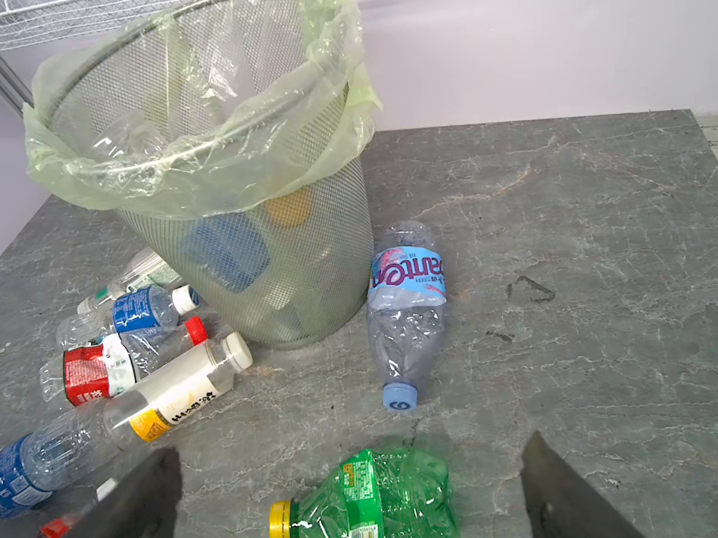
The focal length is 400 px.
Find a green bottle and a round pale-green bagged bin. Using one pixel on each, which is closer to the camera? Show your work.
Green bottle: at (374, 521), depth ≈ 32.9 cm
Round pale-green bagged bin: at (171, 103), depth ≈ 44.3 cm
Depths: 32.9 < 44.3
Answer: green bottle
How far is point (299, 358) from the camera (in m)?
0.464
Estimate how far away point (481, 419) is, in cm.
38.3
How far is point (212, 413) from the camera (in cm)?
44.6
